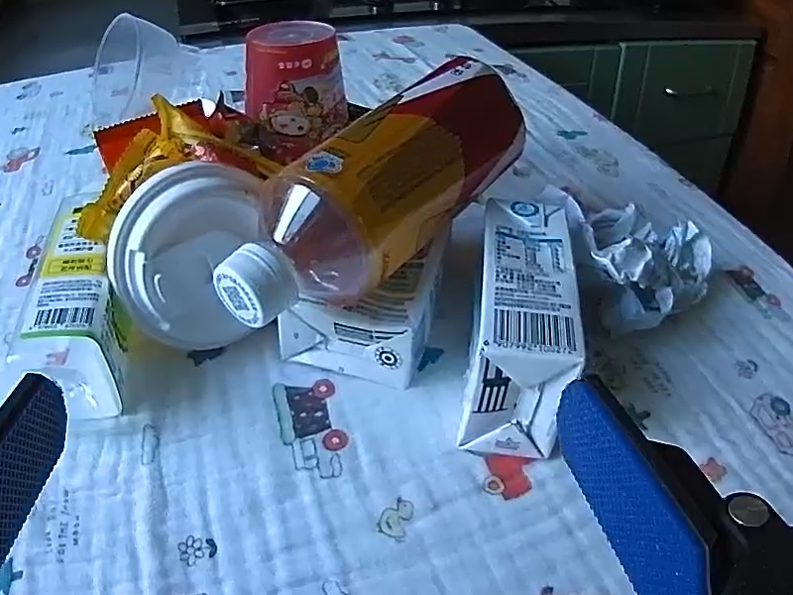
Q1. If a point cloud filter discards everything nearer than a cutoff distance, which of the red cup or the plastic bottle at column 354, row 209 could survive while the other is cut?
A1. the red cup

Q2. Were the photo printed and hung upside down on a wall, which of the plastic bottle at column 354, row 209 or the red cup would be seen nearer the floor?
A2. the red cup

Q3. To remove the white milk carton at column 530, row 353 from the shot by discarding one half, left or right, which half goes?
A3. right

Q4. If you kept only the pixel columns with index above width / 2, would the white milk carton at column 530, row 353 still be visible?
A4. yes

Q5. Zoomed in at the bottom of this image and scrolling up, which of the red cup or the plastic bottle at column 354, row 209 comes into view first?
A5. the plastic bottle

